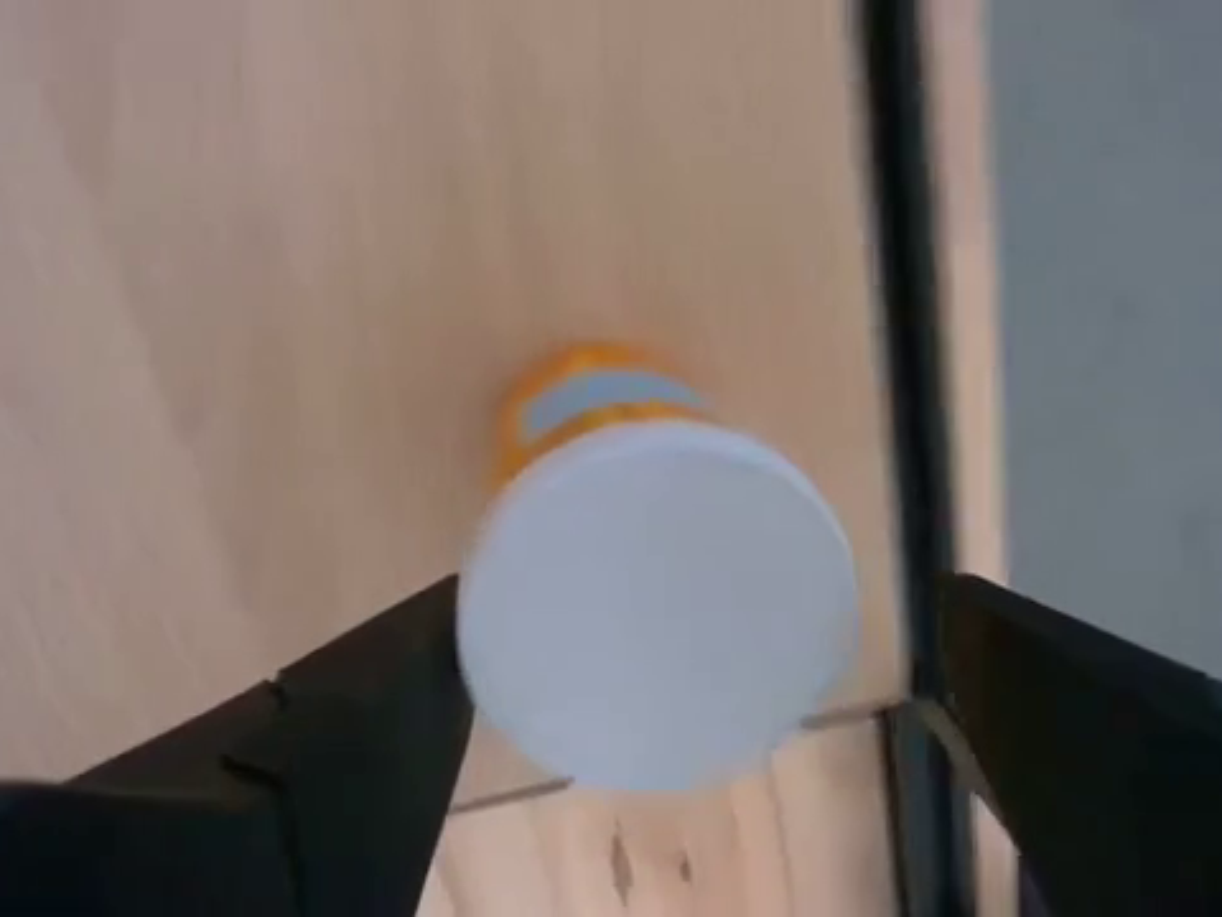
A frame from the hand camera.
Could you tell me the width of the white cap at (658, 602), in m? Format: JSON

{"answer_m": 0.046}

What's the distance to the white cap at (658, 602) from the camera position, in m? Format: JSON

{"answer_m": 0.096}

